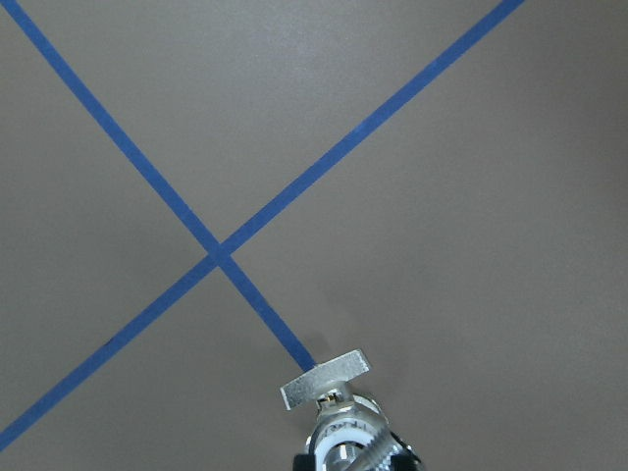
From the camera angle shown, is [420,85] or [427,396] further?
[420,85]

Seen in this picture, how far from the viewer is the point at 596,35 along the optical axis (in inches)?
11.60

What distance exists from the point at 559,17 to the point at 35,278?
0.40m

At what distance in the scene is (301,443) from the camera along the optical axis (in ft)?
0.94

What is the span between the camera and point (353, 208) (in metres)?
0.30

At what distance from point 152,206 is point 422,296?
190mm

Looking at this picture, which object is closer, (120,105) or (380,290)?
(380,290)

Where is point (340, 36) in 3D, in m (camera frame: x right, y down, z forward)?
(0.018, -0.135, 0.310)

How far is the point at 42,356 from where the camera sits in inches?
12.01

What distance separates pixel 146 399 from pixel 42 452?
0.08m

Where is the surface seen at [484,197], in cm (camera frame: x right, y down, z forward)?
(10.9, -2.3, 29.0)

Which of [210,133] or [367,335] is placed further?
[210,133]

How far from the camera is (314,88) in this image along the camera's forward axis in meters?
0.31

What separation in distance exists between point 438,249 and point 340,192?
0.238ft

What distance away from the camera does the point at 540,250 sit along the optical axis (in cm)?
28.3

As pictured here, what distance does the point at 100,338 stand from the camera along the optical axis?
0.30 meters

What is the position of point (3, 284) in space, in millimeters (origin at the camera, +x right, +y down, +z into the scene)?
(-215, 35, 313)

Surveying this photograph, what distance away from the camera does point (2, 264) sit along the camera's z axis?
1.031 ft

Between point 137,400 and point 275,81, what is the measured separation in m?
0.23

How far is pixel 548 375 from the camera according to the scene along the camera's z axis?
10.83 inches

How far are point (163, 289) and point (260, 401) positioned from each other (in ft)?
0.32
